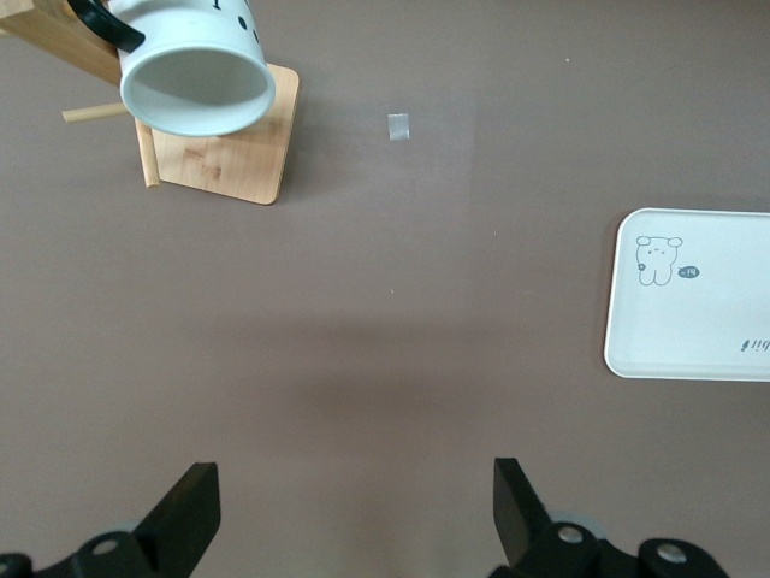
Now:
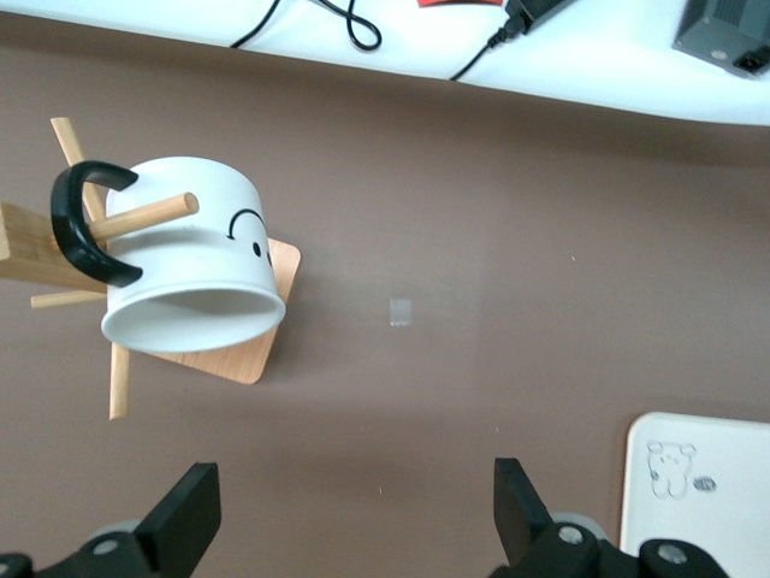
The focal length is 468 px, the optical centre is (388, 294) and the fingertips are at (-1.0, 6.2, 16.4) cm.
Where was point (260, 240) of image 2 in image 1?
[246, 17]
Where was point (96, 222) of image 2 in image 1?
out of view
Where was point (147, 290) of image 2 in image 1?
[150, 50]
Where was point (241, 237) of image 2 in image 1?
[226, 8]
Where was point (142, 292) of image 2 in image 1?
[146, 52]
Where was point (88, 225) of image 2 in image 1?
out of view
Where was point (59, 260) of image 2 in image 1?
[77, 26]
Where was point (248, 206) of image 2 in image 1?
out of view
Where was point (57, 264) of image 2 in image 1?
[76, 30]
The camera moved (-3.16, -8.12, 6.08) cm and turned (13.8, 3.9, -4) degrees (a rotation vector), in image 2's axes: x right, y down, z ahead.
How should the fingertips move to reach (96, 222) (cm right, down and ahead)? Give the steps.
Same point in image 1: out of view, so can't triangulate
Depth by eye ≈ 20.8 cm
Right of the camera = (x − centre x) × depth / focal length = (96 − 388) × 20.8 / 468 = -13.0 cm
Down from the camera = (y − centre y) × depth / focal length = (222 − 294) × 20.8 / 468 = -3.2 cm
Offset = (right, down, depth) − fingertips = (-13.0, -3.2, 20.8) − (-1.0, 6.2, 16.4) = (-12.0, -9.4, 4.4) cm
If I closed now, would that point be between the fingertips? no
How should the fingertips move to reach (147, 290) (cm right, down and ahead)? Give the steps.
Same point in image 1: (150, 50)
Lens distortion: small
With the camera's turn undone = (150, 50) rotated by (-13.8, -3.9, 4) degrees = (146, 158)
Parallax in y = 158 − 290 = -132 px
Pixels from centre = 158 − 294 = -136 px
Depth = (focal length × move down − pixels from centre × move ahead) / parallax = (468 × (-8.12) − (-136) × 6.08) / (-132) = (-3800.16 − (-826.88)) / (-132) = -2973.28 / (-132) = 22.5 cm
Right of the camera = (x − centre x) × depth / focal length = (147 − 388) × 22.5 / 468 = -11.6 cm
Down from the camera = (y − centre y) × depth / focal length = (290 − 294) × 22.5 / 468 = -0.2 cm
Offset = (right, down, depth) − fingertips = (-11.6, -0.2, 22.5) − (-1.0, 6.2, 16.4) = (-10.6, -6.4, 6.1) cm
If I closed now, would that point be between the fingertips? no
